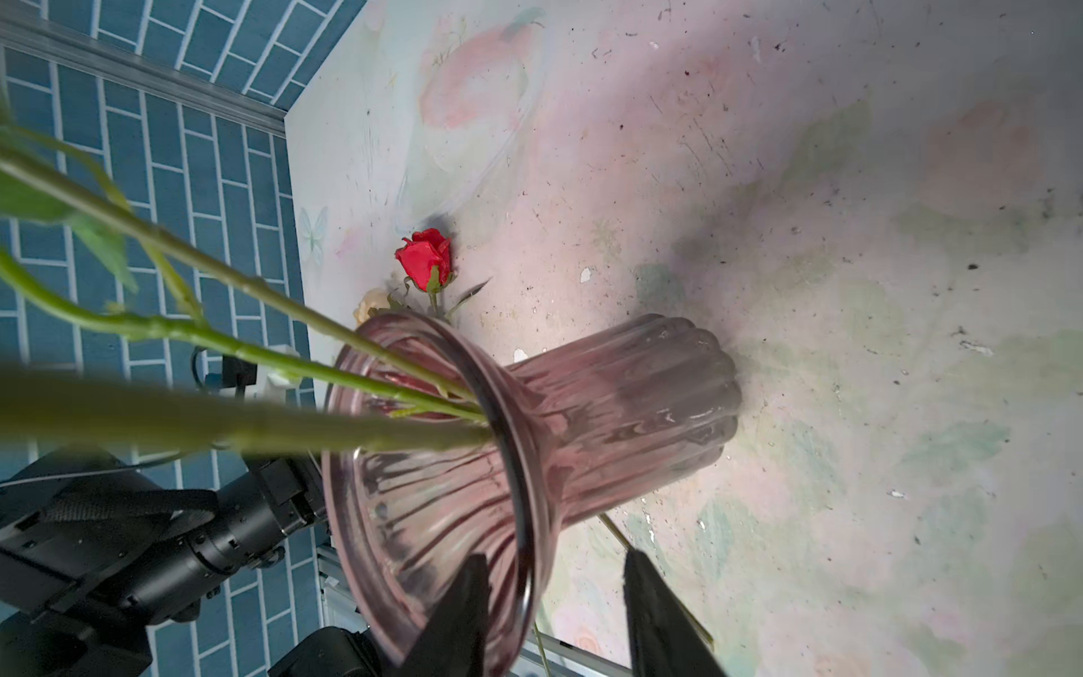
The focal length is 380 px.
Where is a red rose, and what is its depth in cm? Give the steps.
Position in the image: (426, 252)
Endpoints: (407, 273), (449, 243)
Span in pixels = sqrt((449 - 407)^2 + (273 - 243)^2) = 52 px
Physical span: about 5.2 cm
Depth = focal length * physical span / span in pixels = 380 * 5.2 / 52 = 38.0 cm
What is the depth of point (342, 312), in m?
0.582
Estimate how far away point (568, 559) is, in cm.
34.2
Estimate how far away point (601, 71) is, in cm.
29.7
